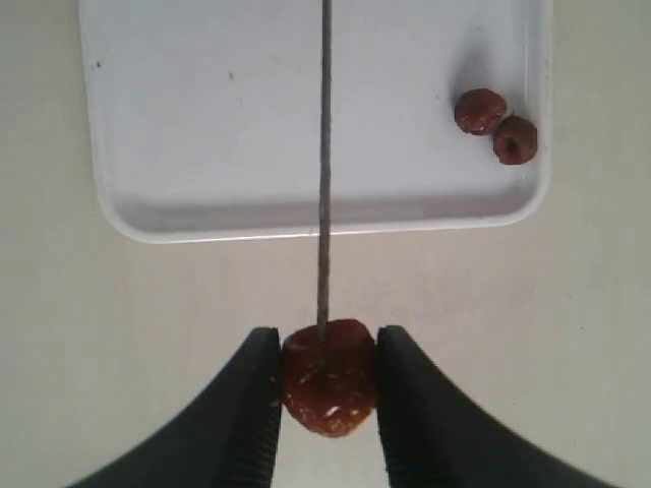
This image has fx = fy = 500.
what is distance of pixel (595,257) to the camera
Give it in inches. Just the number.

12.6

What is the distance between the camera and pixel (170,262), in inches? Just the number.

11.3

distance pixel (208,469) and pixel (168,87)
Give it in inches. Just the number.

9.7

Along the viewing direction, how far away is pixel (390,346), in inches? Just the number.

4.1

